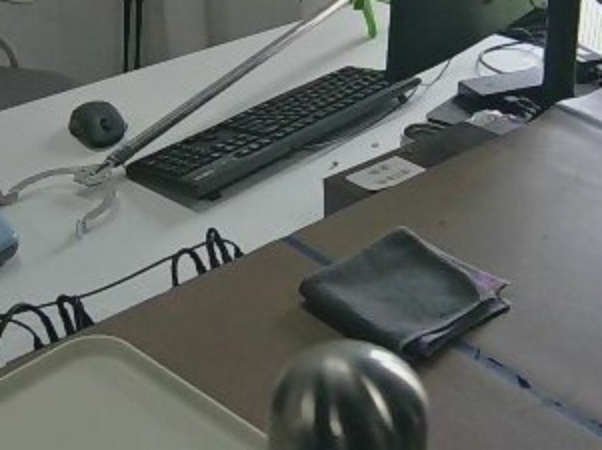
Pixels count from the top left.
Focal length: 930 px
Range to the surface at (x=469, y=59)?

1.501 m

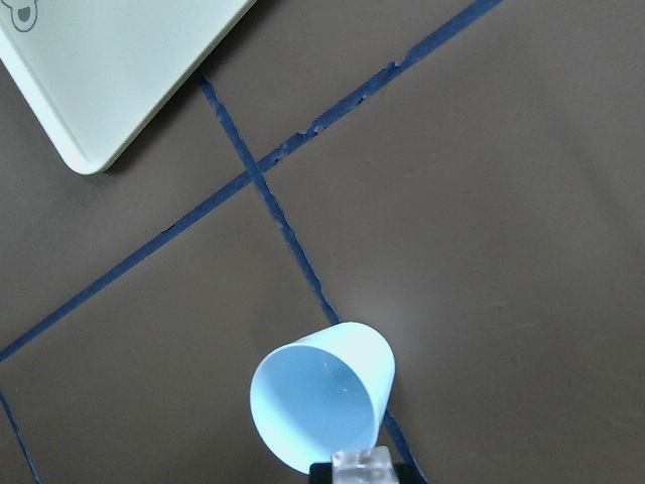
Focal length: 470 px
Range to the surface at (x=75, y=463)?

0.464 m

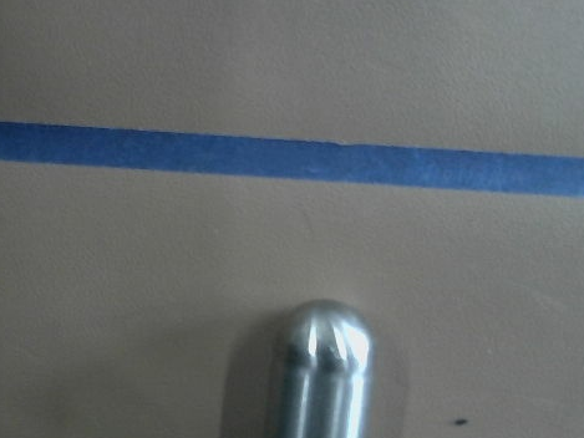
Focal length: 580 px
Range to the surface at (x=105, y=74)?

0.138 m

